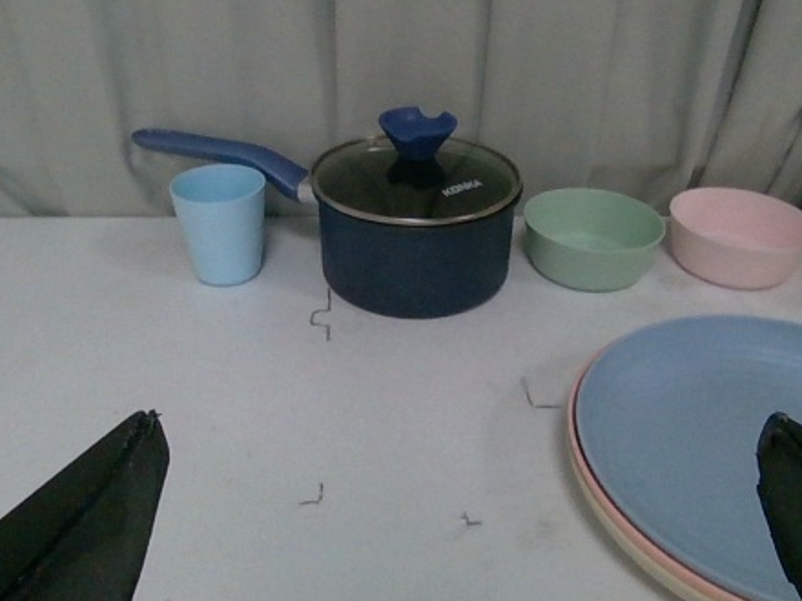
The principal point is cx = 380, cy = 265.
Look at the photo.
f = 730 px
### Give three numbers, x, y, z, in cm: the position of the blue cup relative to the camera, with axes x right, y up, z backward.
[-13.7, 5.6, -61.2]

